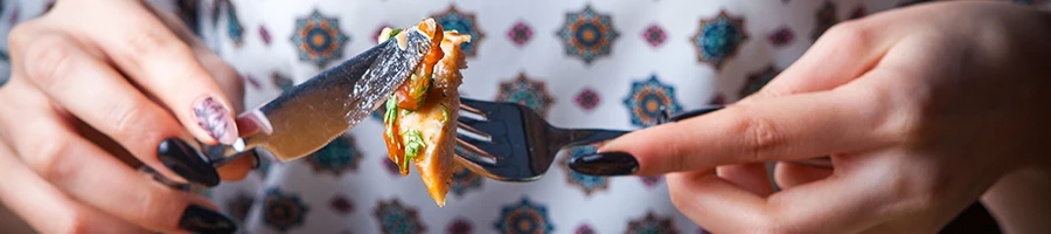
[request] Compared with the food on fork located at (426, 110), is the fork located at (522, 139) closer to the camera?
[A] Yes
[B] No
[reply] B
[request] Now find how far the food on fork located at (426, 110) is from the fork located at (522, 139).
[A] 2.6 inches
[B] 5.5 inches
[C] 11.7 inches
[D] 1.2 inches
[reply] A
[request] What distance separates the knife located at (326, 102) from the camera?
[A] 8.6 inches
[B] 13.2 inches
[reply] B
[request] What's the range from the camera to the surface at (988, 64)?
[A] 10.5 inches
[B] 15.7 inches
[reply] B
